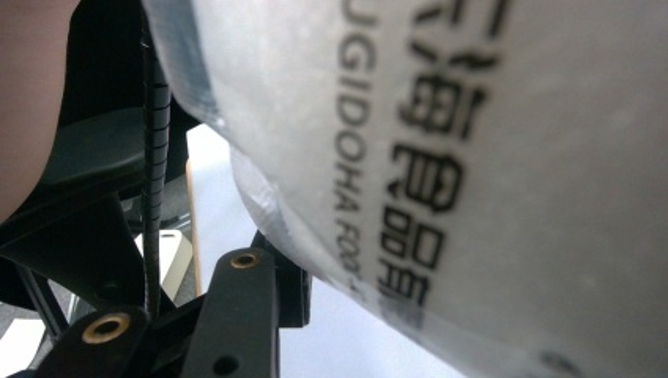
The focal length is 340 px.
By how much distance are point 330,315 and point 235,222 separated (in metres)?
0.120

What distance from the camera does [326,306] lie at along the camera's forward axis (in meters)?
0.213

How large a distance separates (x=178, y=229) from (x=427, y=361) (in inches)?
45.77

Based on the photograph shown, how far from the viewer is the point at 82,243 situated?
0.904ft

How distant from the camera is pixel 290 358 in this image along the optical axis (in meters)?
0.200

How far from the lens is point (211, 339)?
62mm

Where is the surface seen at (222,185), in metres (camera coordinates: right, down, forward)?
(-0.102, -0.005, 0.319)

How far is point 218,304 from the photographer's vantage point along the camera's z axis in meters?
0.072

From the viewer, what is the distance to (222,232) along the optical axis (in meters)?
0.282

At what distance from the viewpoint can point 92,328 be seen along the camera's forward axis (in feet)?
0.219

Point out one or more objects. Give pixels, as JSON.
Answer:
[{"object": "packet", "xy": [473, 158]}]

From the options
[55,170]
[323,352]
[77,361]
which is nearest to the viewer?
[77,361]

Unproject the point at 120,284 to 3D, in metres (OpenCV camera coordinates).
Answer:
(-0.203, 0.090, 0.325)

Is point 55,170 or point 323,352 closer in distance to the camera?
point 323,352

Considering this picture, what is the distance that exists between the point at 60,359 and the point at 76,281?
304mm

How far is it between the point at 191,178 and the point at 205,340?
0.991ft

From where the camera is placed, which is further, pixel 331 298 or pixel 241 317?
pixel 331 298

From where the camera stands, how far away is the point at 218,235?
282mm
